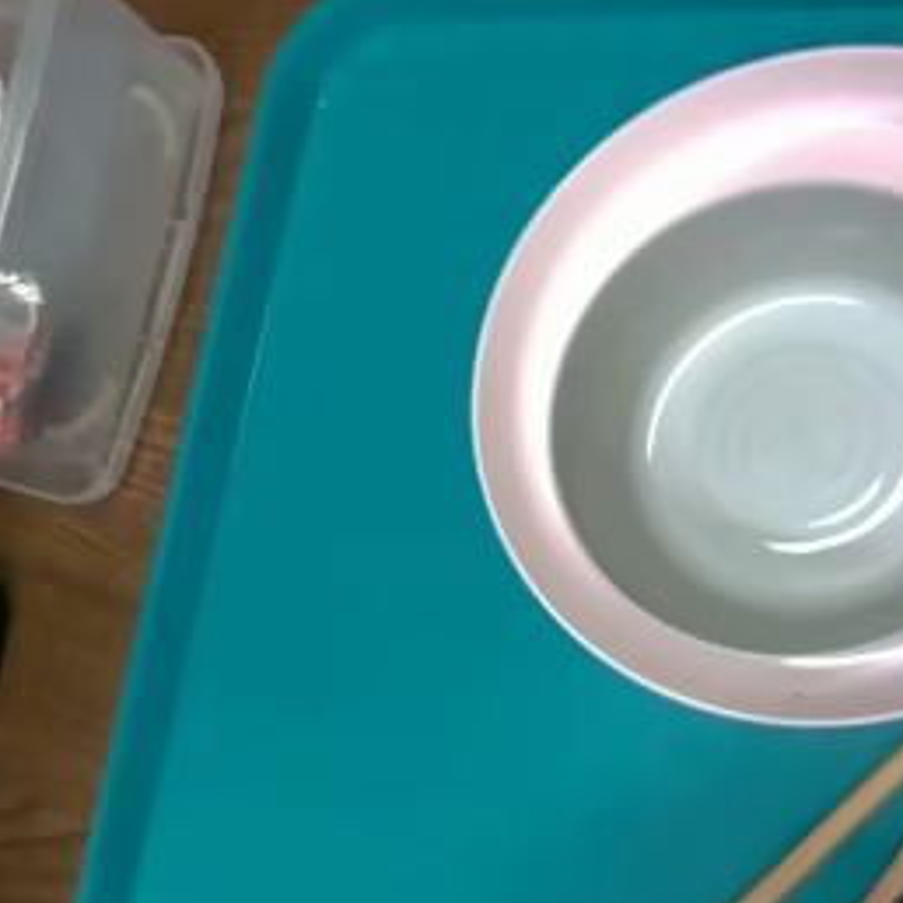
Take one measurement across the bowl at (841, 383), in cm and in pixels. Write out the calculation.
Physical size ≈ 18.0 cm
Edges: (843, 50), (843, 722)
Size in the image = 722 − 50 = 672 px
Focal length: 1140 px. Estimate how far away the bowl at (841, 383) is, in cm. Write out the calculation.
Distance = focal length × physical size ÷ size in the image = 1140 × 18.0 ÷ 672 = 30.5 cm
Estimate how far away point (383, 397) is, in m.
0.391
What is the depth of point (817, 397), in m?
0.314
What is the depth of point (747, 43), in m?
0.339
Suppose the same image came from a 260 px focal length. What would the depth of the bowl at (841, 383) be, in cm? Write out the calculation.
Distance = focal length × physical size ÷ size in the image = 260 × 18.0 ÷ 672 = 7.0 cm
